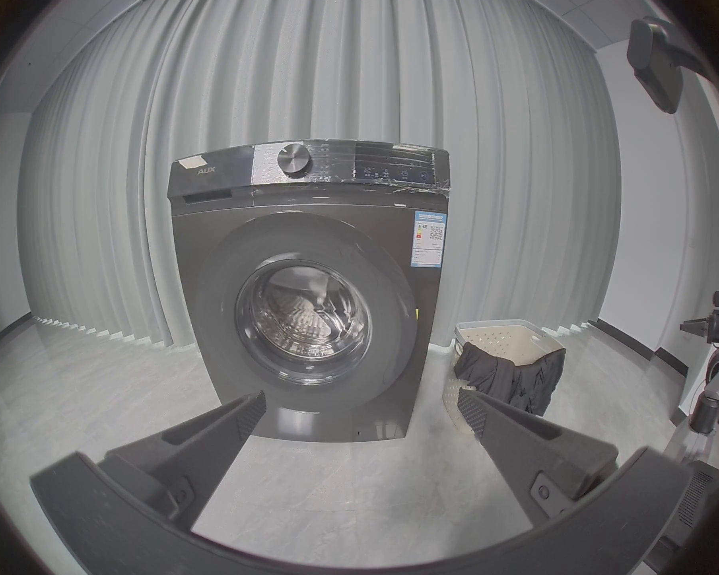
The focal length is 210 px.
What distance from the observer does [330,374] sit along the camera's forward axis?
0.48m

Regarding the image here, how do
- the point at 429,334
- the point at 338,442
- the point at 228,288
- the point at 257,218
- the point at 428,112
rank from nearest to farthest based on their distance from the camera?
the point at 257,218 < the point at 228,288 < the point at 429,334 < the point at 338,442 < the point at 428,112

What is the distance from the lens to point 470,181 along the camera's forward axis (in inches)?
33.56

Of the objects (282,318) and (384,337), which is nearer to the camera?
(384,337)

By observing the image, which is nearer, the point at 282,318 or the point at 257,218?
the point at 257,218

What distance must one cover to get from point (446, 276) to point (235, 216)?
3.192 feet

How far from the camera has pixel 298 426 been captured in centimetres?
54.8

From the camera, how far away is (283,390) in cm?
47.3

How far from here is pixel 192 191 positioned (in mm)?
319

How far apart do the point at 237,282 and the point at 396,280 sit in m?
0.31

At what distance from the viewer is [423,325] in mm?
456

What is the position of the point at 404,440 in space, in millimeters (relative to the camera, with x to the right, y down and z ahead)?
(158, 530, 605)

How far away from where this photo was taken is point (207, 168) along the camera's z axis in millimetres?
316

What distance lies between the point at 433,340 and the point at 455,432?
1.898 feet

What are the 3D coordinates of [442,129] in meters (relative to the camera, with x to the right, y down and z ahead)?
(0.404, -0.774, 0.818)

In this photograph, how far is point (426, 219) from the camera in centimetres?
38.0

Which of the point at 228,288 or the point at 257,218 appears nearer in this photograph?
the point at 257,218

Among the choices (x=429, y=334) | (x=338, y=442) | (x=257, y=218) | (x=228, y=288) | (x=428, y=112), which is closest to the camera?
(x=257, y=218)

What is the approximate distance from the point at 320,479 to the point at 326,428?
0.530ft

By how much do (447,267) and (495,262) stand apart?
0.32 m

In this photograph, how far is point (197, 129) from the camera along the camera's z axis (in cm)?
66.3

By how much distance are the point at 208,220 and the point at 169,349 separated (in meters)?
1.13

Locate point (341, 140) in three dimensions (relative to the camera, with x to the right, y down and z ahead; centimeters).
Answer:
(-3.3, -27.2, 33.2)
